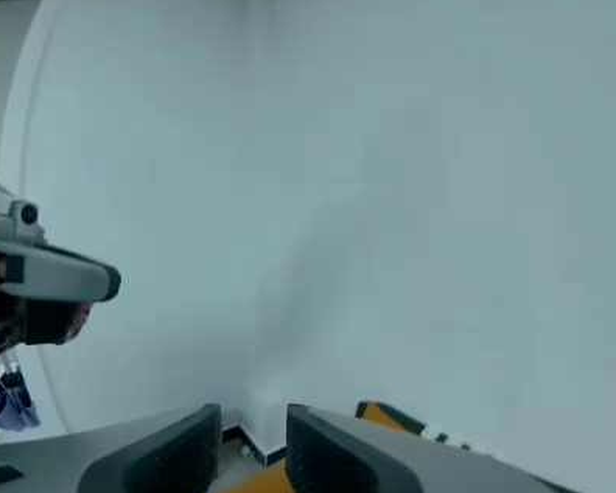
Input: what is distance of the point at <335, 246> to the camera
I need it in metres. Just the number.
Output: 0.84
Input: what is distance of the point at <175, 361> to the camera
I need it in metres. Just the number.
Output: 0.89
Input: what is distance of the point at <168, 335> to the camera
I need it in metres. Just the number.
Output: 0.87
Input: what is distance of the point at <453, 304> to the camera
I need it in metres. Just the number.
Output: 0.57
